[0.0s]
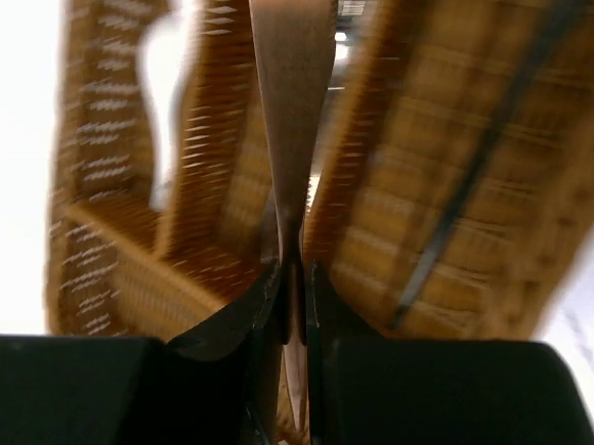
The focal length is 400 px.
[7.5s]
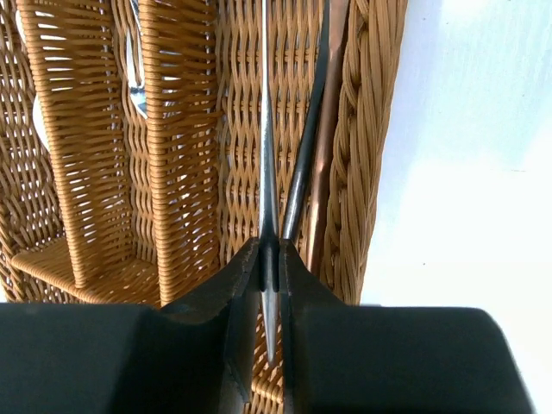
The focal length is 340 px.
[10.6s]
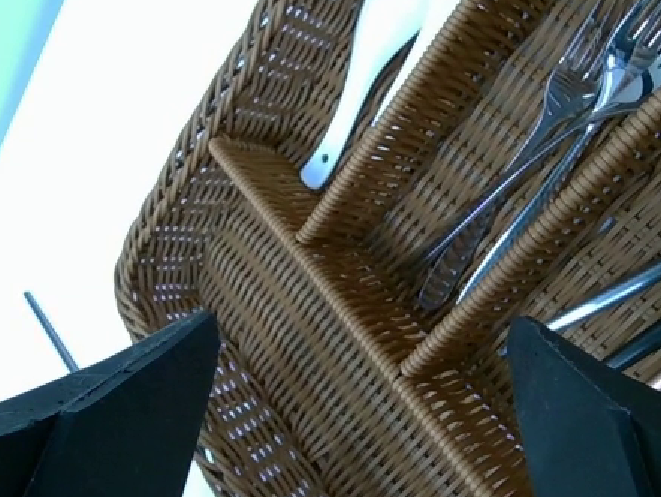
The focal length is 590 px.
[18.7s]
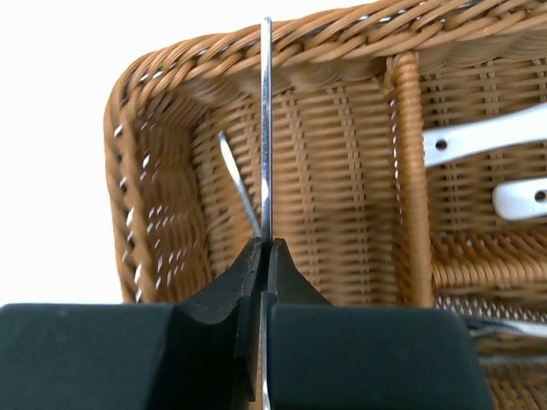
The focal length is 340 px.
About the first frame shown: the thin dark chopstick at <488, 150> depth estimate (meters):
0.193
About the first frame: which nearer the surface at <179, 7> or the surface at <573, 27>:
surface at <573, 27>
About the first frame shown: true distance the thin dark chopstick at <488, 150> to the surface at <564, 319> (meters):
0.093
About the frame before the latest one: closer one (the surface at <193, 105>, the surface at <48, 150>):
surface at <193, 105>
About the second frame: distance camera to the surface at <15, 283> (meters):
0.282
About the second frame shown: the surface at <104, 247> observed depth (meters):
0.248
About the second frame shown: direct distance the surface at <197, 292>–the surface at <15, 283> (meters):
0.285
